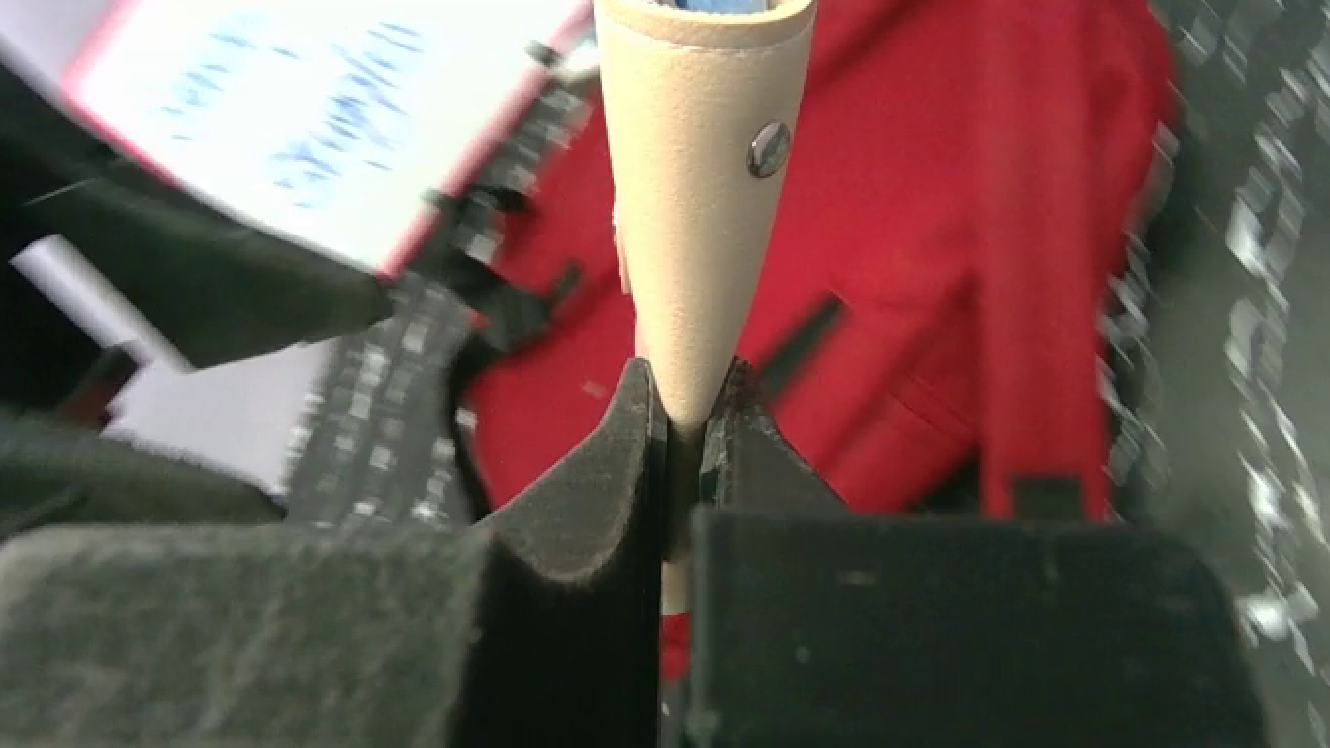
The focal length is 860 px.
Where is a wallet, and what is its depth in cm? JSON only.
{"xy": [701, 135], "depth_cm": 9.2}
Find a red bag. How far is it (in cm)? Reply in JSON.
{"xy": [933, 194], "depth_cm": 34.4}
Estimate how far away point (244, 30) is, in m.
0.69
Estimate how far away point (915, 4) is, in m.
0.42
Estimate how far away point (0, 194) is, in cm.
21.2
